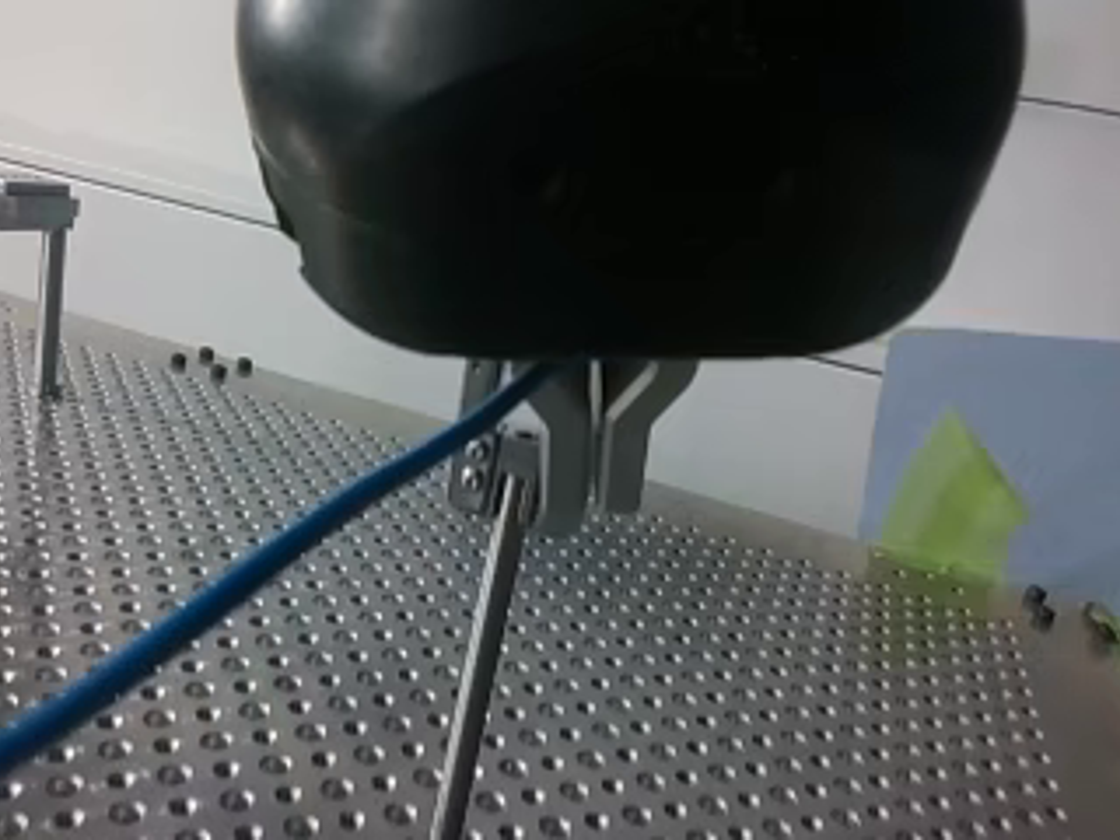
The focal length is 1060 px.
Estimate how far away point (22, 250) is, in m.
1.319
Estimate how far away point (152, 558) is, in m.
0.423
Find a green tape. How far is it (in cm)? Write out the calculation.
Position in the image: (957, 512)
Edge pixels: (905, 478), (1019, 524)
Span in pixels = sqrt((1019 - 905)**2 + (524 - 478)**2) = 123 px
True span ~ 6.7 cm
Depth = focal length * true span / span in pixels = 1060 * 6.7 / 123 = 57.7 cm
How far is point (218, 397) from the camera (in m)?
0.636
